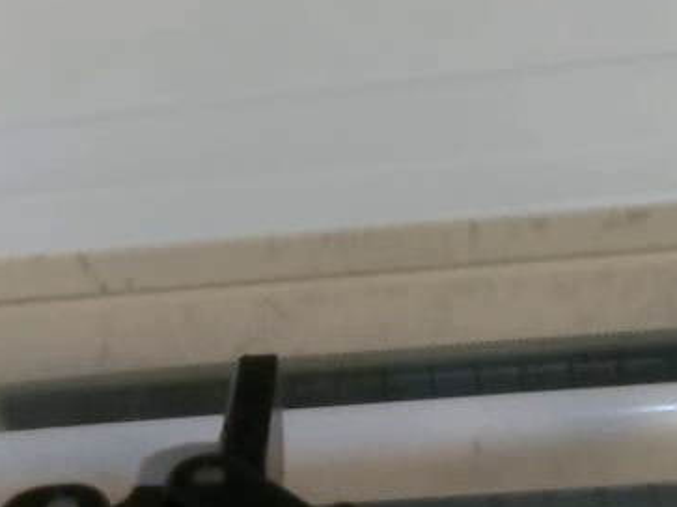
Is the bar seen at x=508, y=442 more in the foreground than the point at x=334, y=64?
Yes
